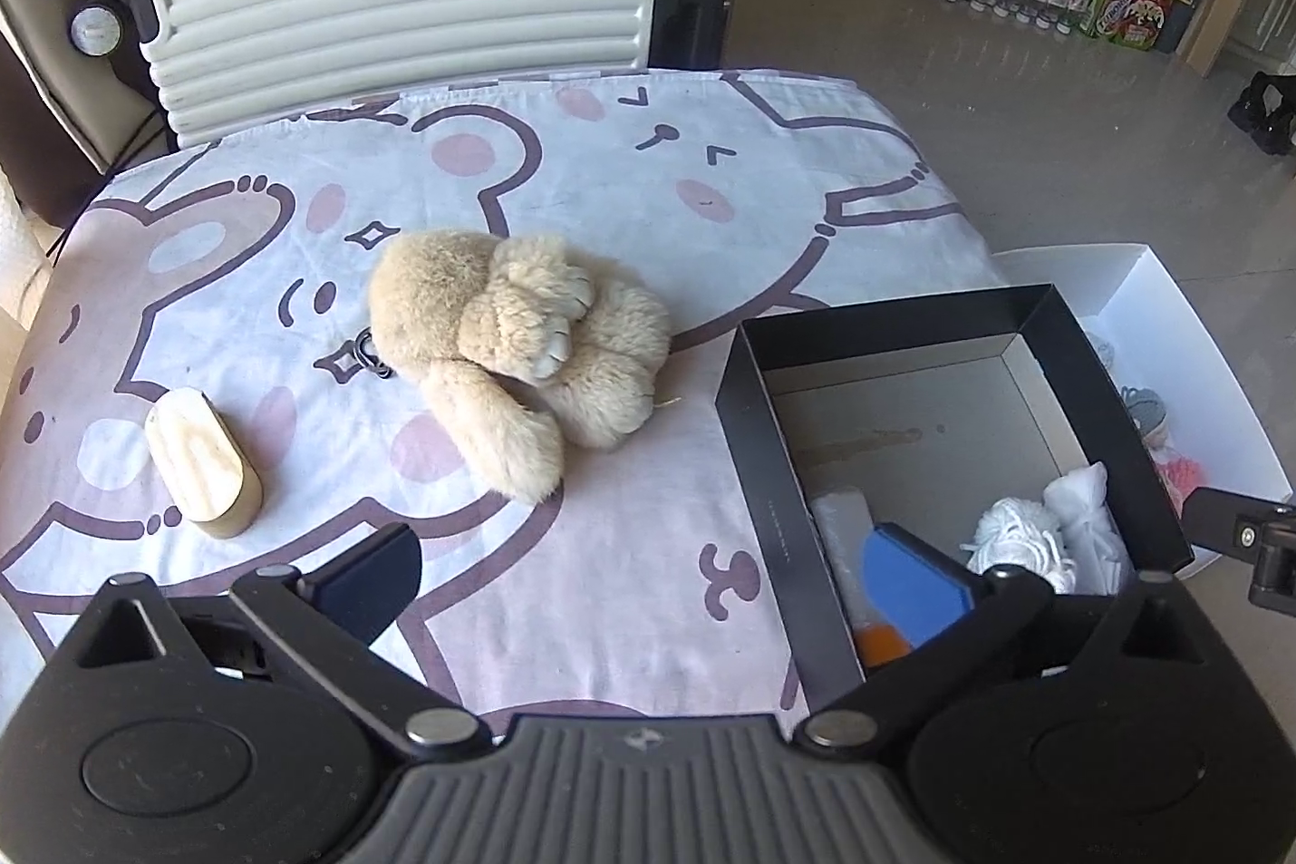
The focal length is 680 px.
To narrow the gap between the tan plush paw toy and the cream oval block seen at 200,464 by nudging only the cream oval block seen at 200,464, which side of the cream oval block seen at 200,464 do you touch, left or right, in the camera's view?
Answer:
left
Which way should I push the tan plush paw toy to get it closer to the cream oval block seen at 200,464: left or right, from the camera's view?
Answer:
left
